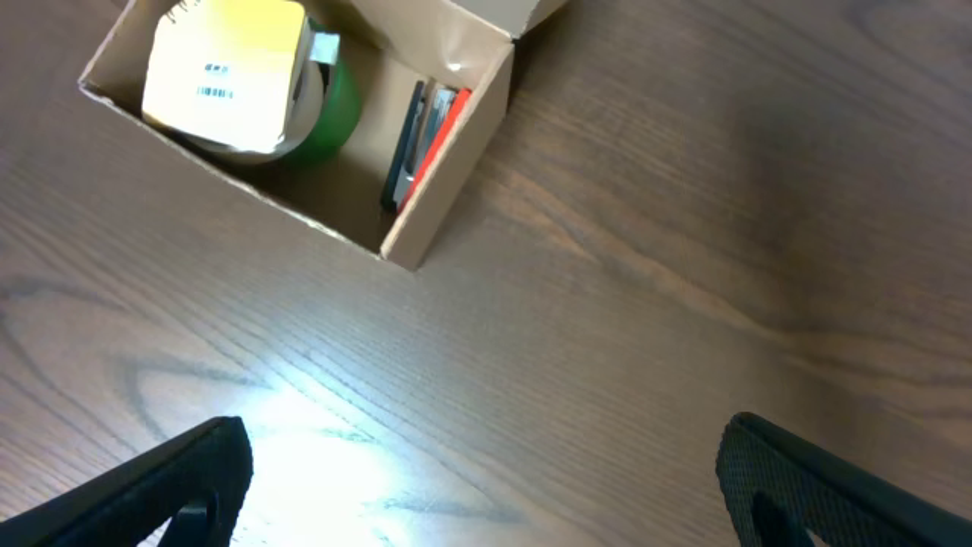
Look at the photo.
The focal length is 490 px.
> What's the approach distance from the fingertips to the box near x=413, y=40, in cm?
Something like 27.0 cm.
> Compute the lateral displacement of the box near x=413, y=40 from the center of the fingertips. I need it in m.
Roughly 0.045 m to the left for the box near x=413, y=40.
